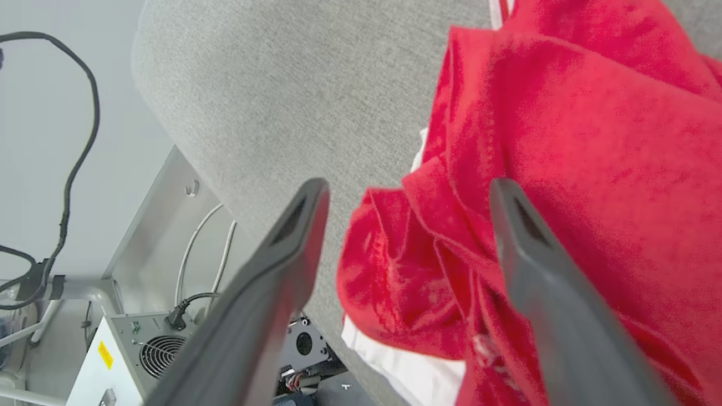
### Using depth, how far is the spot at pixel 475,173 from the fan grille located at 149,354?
29.6 inches

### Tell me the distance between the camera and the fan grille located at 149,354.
28.3 inches

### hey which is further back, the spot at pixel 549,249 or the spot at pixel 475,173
The spot at pixel 475,173

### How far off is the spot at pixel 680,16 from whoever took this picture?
5.0 inches

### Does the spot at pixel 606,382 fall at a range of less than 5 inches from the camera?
Yes

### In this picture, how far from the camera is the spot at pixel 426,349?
5.4 inches

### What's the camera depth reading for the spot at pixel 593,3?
4.8 inches

